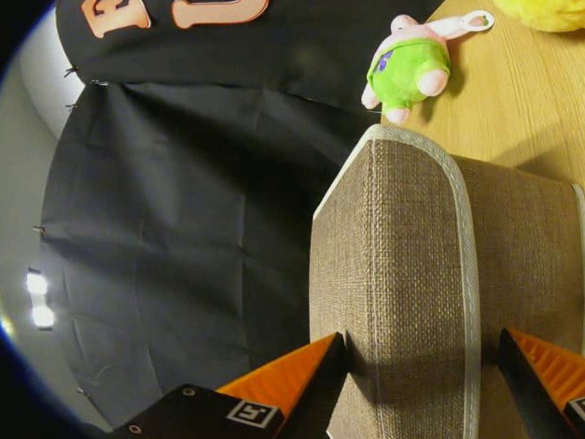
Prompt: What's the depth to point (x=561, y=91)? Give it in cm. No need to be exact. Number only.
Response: 18

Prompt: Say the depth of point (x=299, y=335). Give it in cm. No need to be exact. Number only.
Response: 94

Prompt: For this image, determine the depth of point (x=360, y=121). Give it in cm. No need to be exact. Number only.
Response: 109

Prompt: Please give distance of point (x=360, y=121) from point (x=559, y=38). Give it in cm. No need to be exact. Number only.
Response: 95

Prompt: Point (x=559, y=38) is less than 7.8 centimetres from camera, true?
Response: No

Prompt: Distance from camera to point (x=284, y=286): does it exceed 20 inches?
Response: Yes

